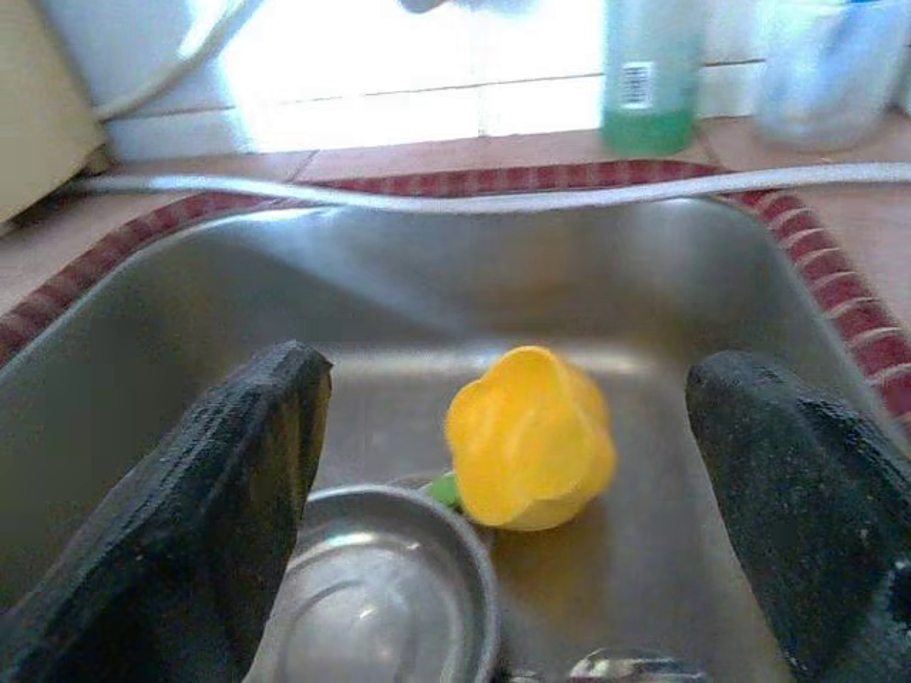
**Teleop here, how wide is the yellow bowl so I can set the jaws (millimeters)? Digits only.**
99

